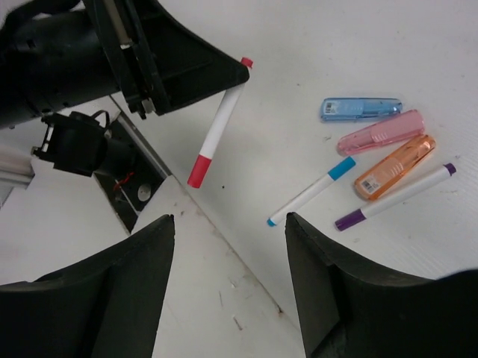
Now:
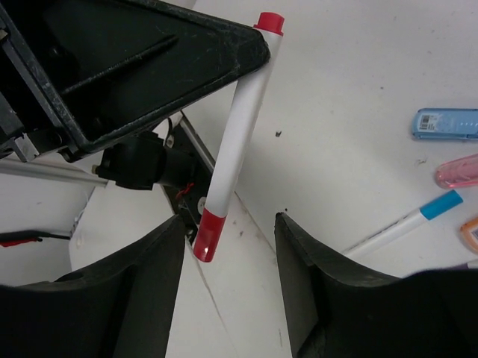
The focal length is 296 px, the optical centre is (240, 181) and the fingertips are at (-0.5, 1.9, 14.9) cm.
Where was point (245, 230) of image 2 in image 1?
[186, 210]
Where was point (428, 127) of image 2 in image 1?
[331, 111]
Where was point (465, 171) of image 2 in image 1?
[356, 141]
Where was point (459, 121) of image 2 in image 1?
[351, 106]
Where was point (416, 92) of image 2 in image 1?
[322, 87]
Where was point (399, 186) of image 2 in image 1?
[312, 158]
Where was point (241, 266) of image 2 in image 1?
[183, 243]
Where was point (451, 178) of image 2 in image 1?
[347, 147]
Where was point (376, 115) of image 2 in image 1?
[294, 104]
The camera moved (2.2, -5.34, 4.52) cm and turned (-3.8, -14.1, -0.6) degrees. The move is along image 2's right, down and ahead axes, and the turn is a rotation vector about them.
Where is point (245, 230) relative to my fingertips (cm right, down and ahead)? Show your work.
Same point in image 1: (186, 210)
Lens distortion: small
With the camera's turn undone = (186, 210) rotated by (3.8, 14.1, 0.6) degrees = (259, 190)
Shift in y = 190 - 230 = -40 px
Pixels from centre = 190 - 181 = 9 px
Depth = (focal length * move down - pixels from centre * move ahead) / shift = (296 * (-5.34) - 9 * 4.52) / (-40) = (-1580.64 - 40.68) / (-40) = -1621.32 / (-40) = 40.5 cm
Right of the camera = (x - centre x) * depth / focal length = (245 - 240) * 40.5 / 296 = 0.7 cm
Down from the camera = (y - centre y) * depth / focal length = (230 - 181) * 40.5 / 296 = 6.7 cm
From the fingertips = (right, down, depth) - fingertips = (0.7, 6.7, 40.5) - (-0.5, 1.9, 14.9) = (1.2, 4.8, 25.6) cm
Is that point where the fingertips would close? no
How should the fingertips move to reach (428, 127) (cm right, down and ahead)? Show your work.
Same point in image 1: (331, 111)
Lens distortion: small
With the camera's turn undone = (331, 111) rotated by (3.8, 14.1, 0.6) degrees = (423, 82)
Shift in y = 82 - 127 = -45 px
Pixels from centre = 82 - 181 = -99 px
Depth = (focal length * move down - pixels from centre * move ahead) / shift = (296 * (-5.34) - (-99) * 4.52) / (-45) = (-1580.64 - (-447.48)) / (-45) = -1133.16 / (-45) = 25.2 cm
Right of the camera: about 16.2 cm
Down from the camera: about -4.6 cm
From the fingertips = (right, down, depth) - fingertips = (16.2, -4.6, 25.2) - (-0.5, 1.9, 14.9) = (16.7, -6.5, 10.3) cm
Is that point where the fingertips would close? no
